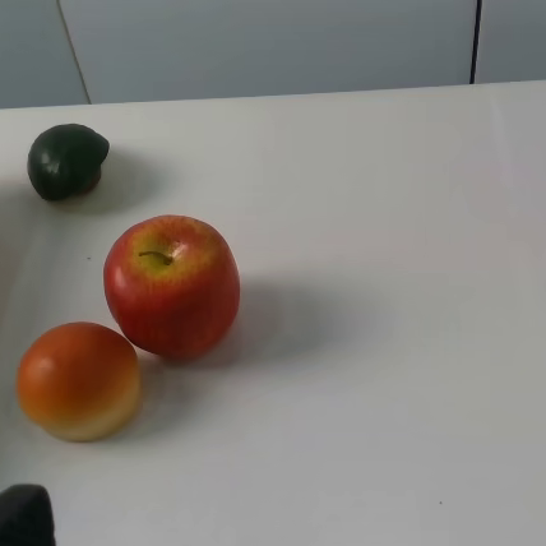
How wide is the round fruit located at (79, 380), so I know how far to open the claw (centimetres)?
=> The round fruit located at (79, 380): about 6.5 cm.
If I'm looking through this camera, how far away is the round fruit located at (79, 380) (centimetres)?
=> It's about 41.6 cm away.
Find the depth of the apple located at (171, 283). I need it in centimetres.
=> Roughly 43.6 cm.
